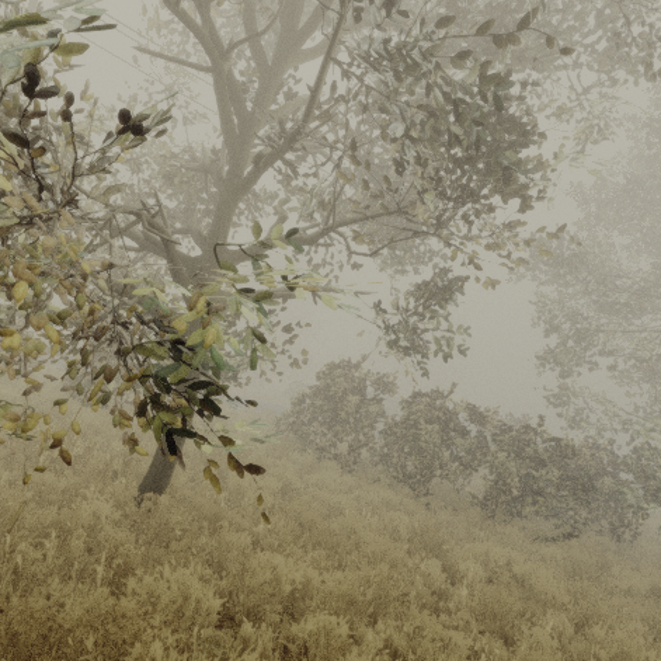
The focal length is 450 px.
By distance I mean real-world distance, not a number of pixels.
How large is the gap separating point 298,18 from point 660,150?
46.5 ft

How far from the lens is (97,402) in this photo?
2.49 m

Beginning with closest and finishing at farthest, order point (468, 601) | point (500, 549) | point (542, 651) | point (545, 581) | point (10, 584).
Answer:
point (10, 584) < point (542, 651) < point (468, 601) < point (545, 581) < point (500, 549)

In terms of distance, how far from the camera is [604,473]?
14.3 meters

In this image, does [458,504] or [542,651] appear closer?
[542,651]

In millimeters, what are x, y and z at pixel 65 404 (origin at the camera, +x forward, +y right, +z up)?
(2977, -1849, -513)

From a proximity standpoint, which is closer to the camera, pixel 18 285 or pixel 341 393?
pixel 18 285

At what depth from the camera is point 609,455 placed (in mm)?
15365

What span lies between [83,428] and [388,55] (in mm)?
9213

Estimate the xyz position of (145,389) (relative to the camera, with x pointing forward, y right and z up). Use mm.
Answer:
(3232, -1385, -432)

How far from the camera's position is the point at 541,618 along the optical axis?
21.6ft

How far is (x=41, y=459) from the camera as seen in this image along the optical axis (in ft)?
22.7

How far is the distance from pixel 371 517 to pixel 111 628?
7197 millimetres

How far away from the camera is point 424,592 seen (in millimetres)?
6419

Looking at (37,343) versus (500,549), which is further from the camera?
(500,549)

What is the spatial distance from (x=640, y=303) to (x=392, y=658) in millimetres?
15559

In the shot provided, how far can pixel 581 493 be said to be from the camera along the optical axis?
39.7 ft

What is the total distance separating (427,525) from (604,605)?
2.87 meters

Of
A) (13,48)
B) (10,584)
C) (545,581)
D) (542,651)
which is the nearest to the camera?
(13,48)

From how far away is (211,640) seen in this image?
455cm

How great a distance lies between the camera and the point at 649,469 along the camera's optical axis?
537 inches

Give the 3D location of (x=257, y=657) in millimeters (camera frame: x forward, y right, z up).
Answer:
(4182, -688, -2949)
